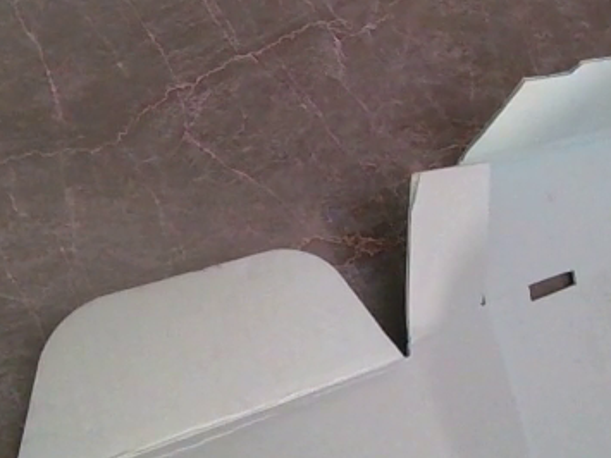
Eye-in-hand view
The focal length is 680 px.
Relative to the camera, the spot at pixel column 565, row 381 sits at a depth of 213 mm.
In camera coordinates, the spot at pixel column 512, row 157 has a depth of 210 mm.
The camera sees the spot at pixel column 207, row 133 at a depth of 178 mm.
